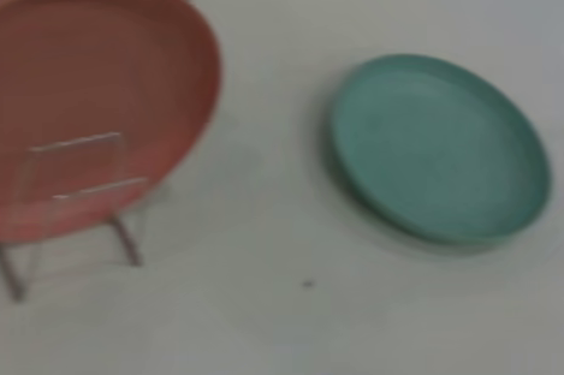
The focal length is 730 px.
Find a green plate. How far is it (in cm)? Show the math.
Position in the image: (438, 149)
Opposite edges: (341, 92), (540, 212)
Span in the image = √((540 − 341)² + (212 − 92)²) = 232 px
Actual span ≈ 18.7 cm
Distance = focal length × actual span / span in the image = 730 × 18.7 / 232 = 58.8 cm
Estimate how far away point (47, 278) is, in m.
0.484
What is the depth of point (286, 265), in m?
0.537
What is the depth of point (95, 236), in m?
0.509
